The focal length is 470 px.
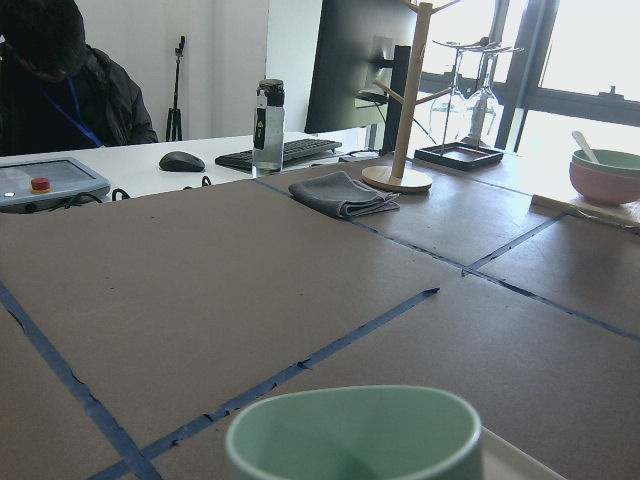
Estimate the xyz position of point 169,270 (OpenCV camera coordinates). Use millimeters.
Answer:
(-150, 28, 462)

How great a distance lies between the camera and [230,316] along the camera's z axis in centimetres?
39.7

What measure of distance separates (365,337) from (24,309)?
11.02 inches

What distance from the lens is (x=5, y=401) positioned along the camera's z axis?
0.286 meters

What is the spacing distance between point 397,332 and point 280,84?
2.449 ft

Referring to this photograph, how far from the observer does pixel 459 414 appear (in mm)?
194

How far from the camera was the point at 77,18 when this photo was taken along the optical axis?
1.265m

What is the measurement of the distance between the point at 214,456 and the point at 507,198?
2.341 feet

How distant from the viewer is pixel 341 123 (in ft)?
3.608

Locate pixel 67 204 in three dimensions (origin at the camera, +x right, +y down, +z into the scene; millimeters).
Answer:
(-454, -69, 835)

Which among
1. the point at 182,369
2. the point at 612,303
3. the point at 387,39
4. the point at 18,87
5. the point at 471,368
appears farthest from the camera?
the point at 18,87

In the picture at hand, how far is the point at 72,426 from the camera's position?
0.897 feet

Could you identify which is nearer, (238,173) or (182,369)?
(182,369)

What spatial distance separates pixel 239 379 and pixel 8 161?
102.0 cm

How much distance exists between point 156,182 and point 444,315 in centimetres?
78.7

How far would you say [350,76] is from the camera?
1050 millimetres

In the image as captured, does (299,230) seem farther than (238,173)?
No

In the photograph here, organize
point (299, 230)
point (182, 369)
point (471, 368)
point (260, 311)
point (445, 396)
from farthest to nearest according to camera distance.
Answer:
point (299, 230) → point (260, 311) → point (471, 368) → point (182, 369) → point (445, 396)

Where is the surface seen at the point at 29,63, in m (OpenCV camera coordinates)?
(-0.775, -0.478, 1.232)

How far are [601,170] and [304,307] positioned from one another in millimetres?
596

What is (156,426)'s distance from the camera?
0.918 ft

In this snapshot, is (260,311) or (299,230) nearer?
(260,311)

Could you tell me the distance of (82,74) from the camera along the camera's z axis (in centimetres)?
134.8
